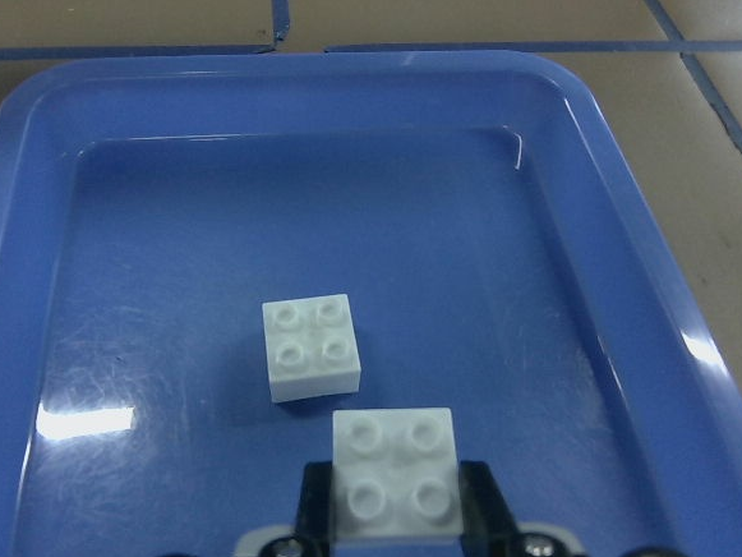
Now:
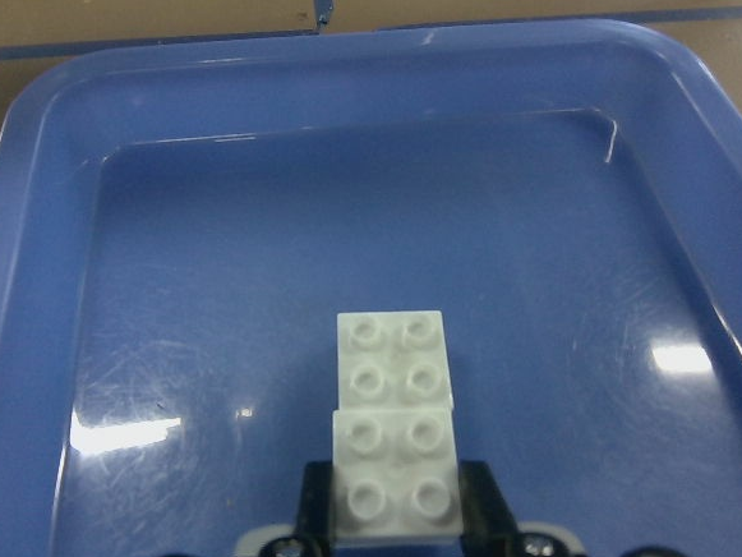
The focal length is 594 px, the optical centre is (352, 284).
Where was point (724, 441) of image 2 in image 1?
[577, 399]
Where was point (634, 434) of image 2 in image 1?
[505, 392]
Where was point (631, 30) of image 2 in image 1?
[535, 61]
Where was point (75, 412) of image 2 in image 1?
[49, 361]
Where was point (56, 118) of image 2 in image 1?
[40, 116]
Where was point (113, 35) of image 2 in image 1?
[92, 42]
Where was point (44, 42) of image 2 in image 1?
[30, 46]
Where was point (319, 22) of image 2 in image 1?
[276, 38]
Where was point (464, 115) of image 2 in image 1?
[394, 127]
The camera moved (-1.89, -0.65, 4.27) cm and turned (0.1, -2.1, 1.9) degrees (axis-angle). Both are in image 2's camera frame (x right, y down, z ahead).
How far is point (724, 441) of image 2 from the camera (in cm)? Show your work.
Match in image 1: (577, 399)
Lens distortion: small
Corrected for the turn = (577, 399) rotated by (-0.1, 2.1, -1.9) degrees = (606, 394)
Parallax in x = 606 - 724 = -118 px
Pixels from centre = 606 - 352 = 254 px
Depth = (focal length × move right - pixels from centre × move ahead) / parallax = (594 × (-1.89) - 254 × 4.27) / (-118) = (-1122.66 - 1084.58) / (-118) = -2207.24 / (-118) = 18.7 cm
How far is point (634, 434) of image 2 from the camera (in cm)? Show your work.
Match in image 1: (505, 392)
Lens distortion: small
Corrected for the turn = (505, 392) rotated by (-0.1, 2.1, -1.9) degrees = (532, 389)
Parallax in x = 532 - 634 = -102 px
Pixels from centre = 532 - 352 = 180 px
Depth = (focal length × move right - pixels from centre × move ahead) / parallax = (594 × (-1.89) - 180 × 4.27) / (-102) = (-1122.66 - 768.6) / (-102) = -1891.26 / (-102) = 18.5 cm
